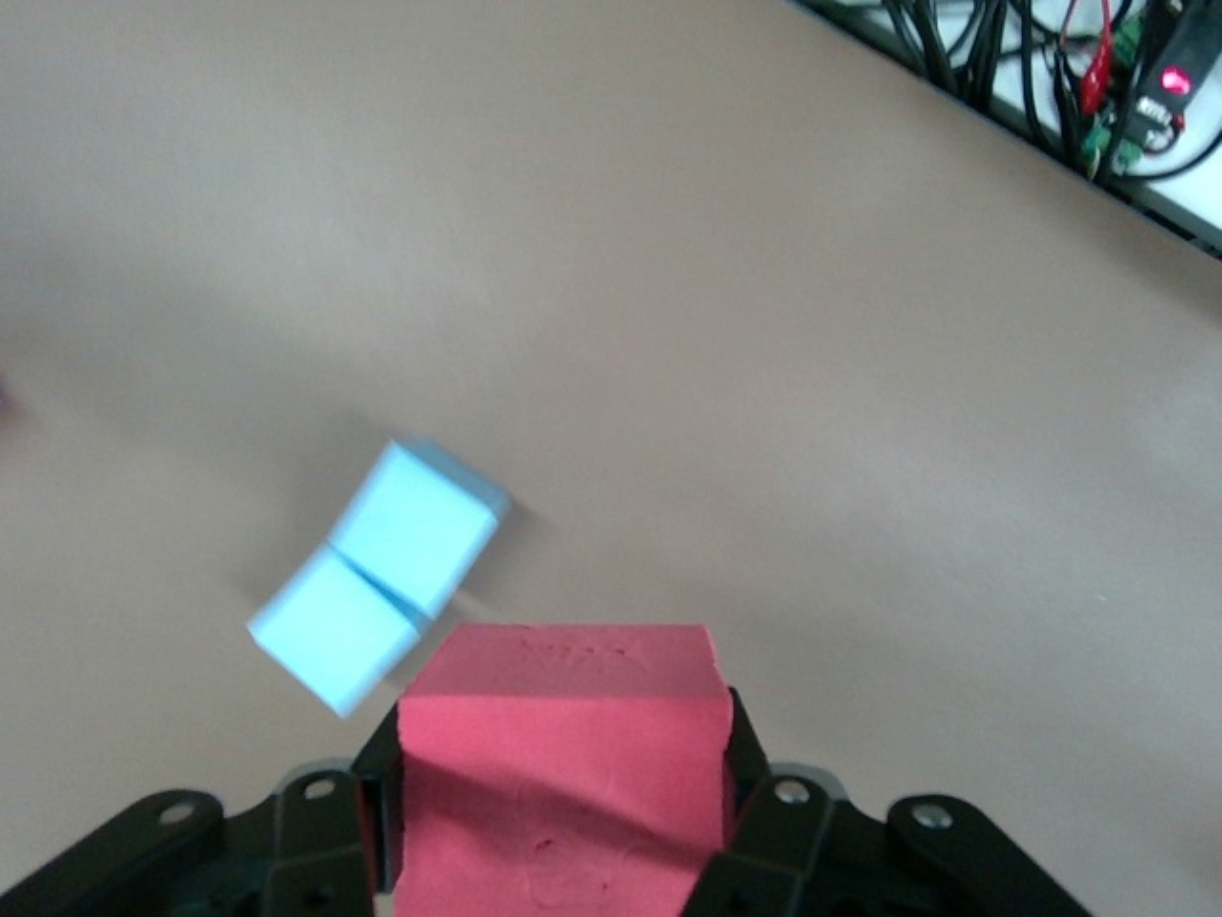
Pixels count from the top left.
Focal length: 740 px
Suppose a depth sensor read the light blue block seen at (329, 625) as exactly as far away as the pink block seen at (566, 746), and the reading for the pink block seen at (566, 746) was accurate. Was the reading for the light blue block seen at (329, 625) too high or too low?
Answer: too low
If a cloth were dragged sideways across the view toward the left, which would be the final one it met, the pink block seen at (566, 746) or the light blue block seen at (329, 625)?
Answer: the light blue block
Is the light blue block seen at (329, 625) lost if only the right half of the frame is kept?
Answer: yes
